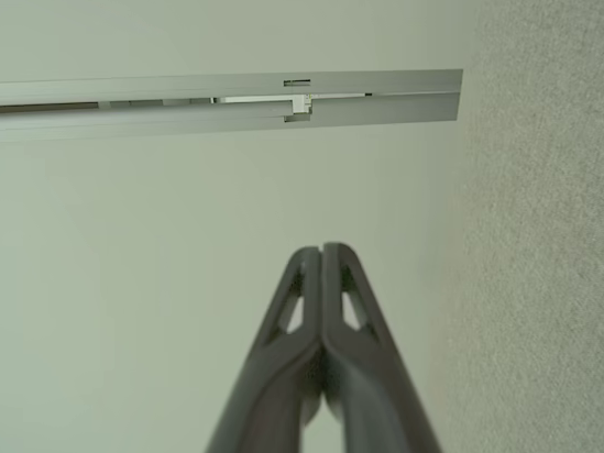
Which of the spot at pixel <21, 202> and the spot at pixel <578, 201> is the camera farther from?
The spot at pixel <21, 202>.
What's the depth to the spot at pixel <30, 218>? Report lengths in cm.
About 82.4 cm.
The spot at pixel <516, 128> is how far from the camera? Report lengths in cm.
About 29.1 cm.
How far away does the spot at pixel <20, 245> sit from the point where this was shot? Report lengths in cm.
About 85.1 cm.
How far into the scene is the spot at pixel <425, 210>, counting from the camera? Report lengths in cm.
About 83.1 cm.
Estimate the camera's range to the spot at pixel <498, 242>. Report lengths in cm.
About 32.2 cm.
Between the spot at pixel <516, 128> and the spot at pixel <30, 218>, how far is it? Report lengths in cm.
About 75.2 cm.
